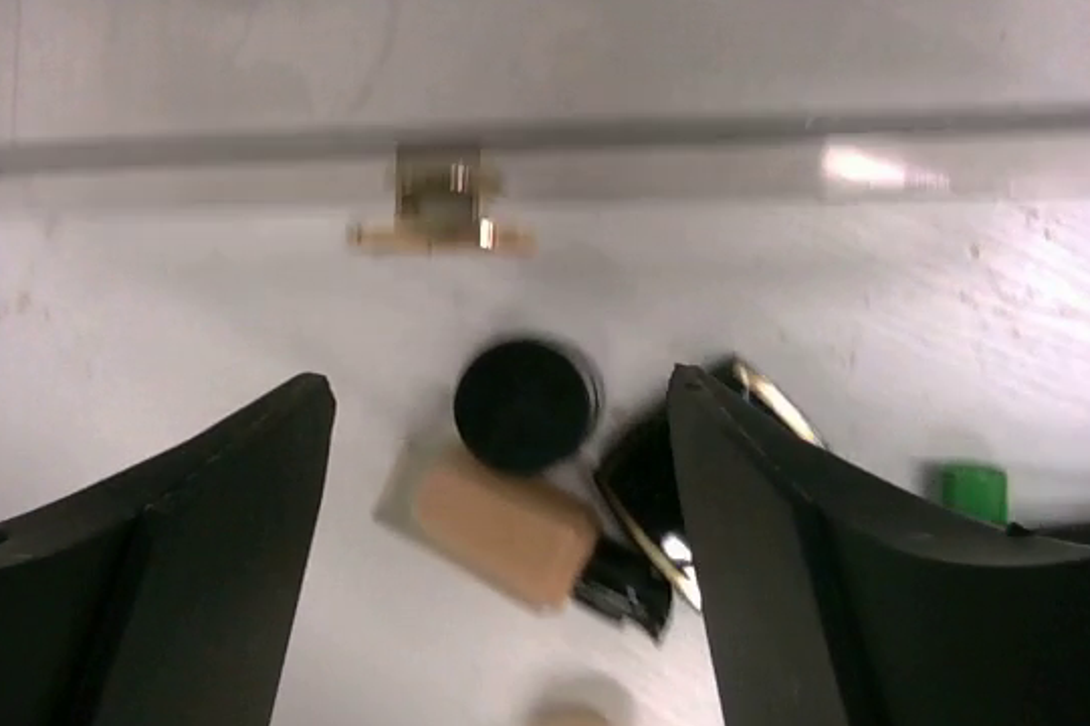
To grasp the black round compact, the gripper must open about 0.05 m.
